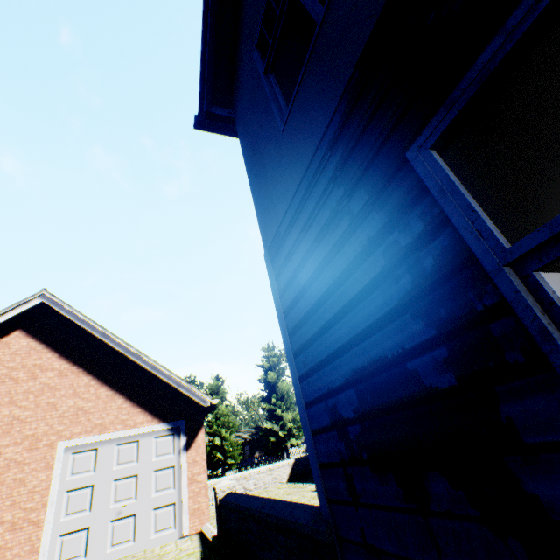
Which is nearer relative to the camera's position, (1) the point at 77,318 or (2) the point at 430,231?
(2) the point at 430,231

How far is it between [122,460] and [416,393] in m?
10.1

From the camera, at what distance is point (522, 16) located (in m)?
1.04

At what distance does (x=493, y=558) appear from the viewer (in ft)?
3.69

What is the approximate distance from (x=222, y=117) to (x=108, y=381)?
895 cm

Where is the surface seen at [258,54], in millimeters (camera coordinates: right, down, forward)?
(-301, -3165, 3934)

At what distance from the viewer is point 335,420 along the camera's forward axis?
7.00 feet

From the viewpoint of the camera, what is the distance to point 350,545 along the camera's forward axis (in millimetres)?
1956

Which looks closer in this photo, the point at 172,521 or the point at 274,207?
the point at 274,207

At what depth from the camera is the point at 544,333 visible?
97cm

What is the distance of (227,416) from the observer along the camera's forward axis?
31281 mm

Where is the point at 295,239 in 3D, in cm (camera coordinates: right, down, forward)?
(15, -41, 280)

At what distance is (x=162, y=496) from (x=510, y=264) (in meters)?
10.6

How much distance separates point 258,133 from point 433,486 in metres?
4.10

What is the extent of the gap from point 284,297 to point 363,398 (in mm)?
1409

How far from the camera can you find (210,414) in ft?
103

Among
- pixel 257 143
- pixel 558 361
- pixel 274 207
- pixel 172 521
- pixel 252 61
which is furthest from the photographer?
pixel 172 521

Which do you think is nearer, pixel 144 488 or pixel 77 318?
pixel 144 488

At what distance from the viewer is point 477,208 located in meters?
1.21

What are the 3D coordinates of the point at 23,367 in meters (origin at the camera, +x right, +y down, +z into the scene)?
(-8.08, 2.74, 8.80)

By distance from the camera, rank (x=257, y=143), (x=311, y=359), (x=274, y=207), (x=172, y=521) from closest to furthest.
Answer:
1. (x=311, y=359)
2. (x=274, y=207)
3. (x=257, y=143)
4. (x=172, y=521)

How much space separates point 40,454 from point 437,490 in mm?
10650

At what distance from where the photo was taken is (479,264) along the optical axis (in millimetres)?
1183
